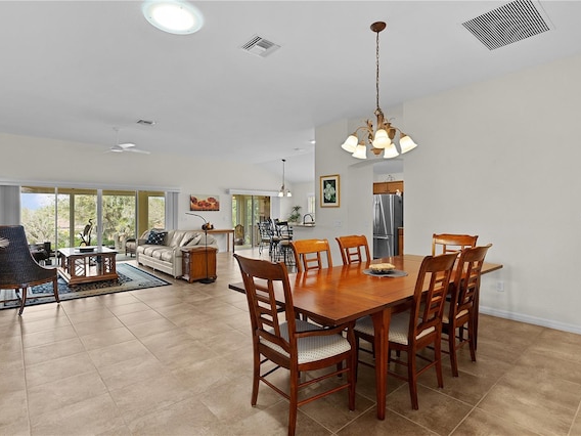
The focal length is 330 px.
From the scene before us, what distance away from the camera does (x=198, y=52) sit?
10.5 ft

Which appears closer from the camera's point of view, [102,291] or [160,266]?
[102,291]

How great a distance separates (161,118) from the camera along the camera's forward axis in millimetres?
5476

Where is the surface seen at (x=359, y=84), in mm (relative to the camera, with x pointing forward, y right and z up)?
(3985, 842, 1627)

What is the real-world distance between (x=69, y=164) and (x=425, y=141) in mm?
7364

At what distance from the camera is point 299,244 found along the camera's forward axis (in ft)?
9.51

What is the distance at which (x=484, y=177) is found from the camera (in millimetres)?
3899

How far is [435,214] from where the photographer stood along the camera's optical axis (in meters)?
4.36

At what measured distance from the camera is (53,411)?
2062 mm

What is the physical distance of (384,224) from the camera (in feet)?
23.6

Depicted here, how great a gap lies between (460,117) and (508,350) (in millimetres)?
2703

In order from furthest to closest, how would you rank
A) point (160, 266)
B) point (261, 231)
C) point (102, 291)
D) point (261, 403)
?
1. point (261, 231)
2. point (160, 266)
3. point (102, 291)
4. point (261, 403)

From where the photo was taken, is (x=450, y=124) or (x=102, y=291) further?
(x=102, y=291)

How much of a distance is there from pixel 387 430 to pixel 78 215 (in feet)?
26.6

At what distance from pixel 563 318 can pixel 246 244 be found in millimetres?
9030

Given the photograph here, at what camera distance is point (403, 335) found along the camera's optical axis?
2.09 meters

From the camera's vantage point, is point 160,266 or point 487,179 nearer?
point 487,179

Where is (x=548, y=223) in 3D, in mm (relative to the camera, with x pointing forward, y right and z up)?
(3454, 2734, -59)

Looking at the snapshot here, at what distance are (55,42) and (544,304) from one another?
5518 millimetres

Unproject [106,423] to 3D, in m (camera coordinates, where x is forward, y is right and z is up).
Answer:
(1.95, -1.09, -1.22)

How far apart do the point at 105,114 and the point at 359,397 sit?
5382mm

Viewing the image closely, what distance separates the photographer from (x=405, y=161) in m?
4.71

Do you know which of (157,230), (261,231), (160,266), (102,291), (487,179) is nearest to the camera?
(487,179)
